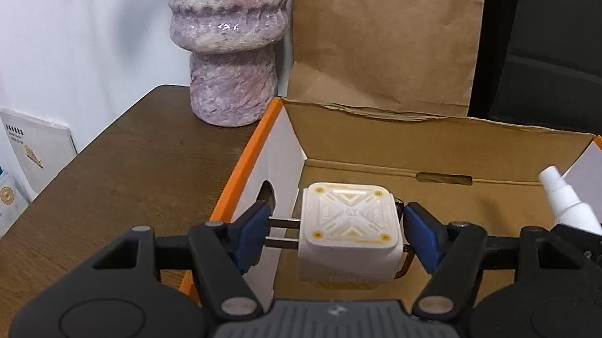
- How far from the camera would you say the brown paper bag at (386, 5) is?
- 321 mm or so.
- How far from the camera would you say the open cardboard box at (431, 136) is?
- 296 mm or so.
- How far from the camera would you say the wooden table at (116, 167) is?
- 290 mm or so.
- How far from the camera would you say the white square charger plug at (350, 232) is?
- 127 mm or so.
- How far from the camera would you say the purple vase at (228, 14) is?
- 294 mm or so.
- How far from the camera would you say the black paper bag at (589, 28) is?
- 251 mm or so.
